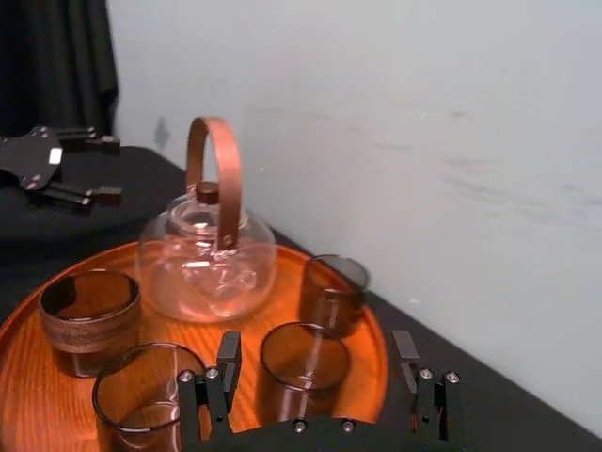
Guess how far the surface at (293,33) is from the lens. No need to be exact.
The depth is 48 centimetres.
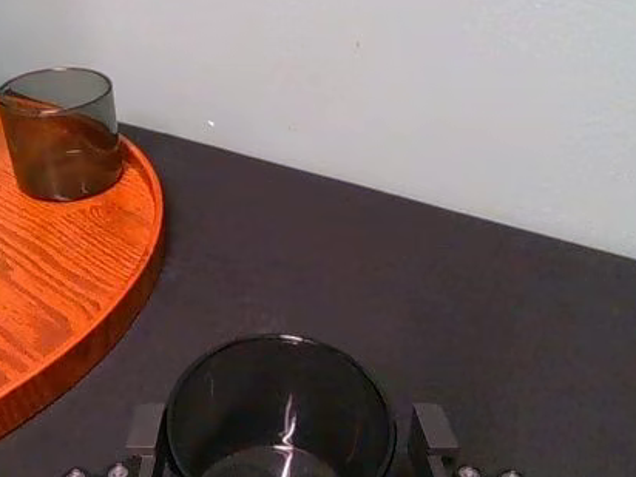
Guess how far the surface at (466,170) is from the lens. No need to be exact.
The depth is 37 centimetres.
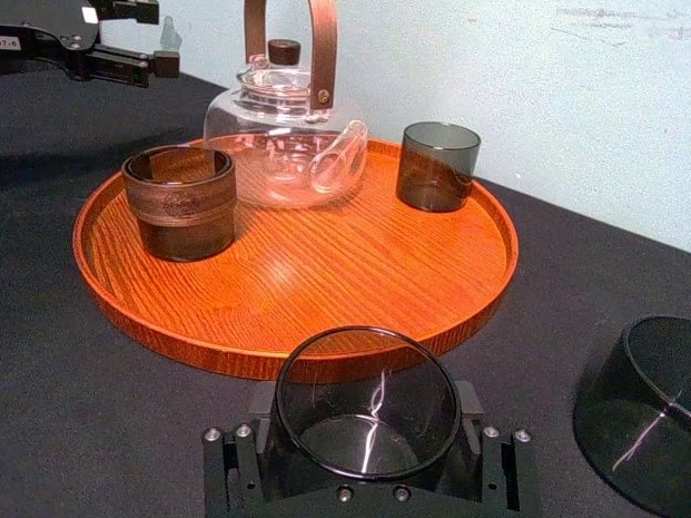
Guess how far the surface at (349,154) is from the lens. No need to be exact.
The depth is 34 centimetres.
